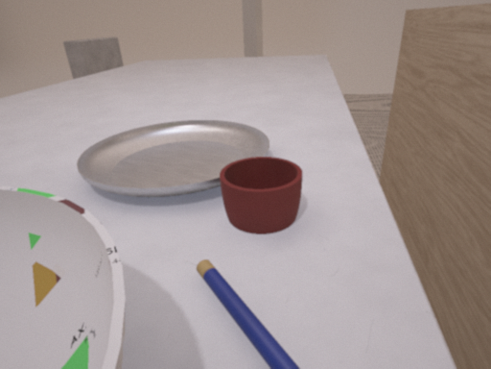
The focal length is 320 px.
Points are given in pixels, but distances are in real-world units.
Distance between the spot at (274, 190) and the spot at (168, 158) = 19.9 cm
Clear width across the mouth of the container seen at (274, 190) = 5.8 cm
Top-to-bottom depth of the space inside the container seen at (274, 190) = 3.3 cm
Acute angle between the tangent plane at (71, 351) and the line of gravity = 46 degrees
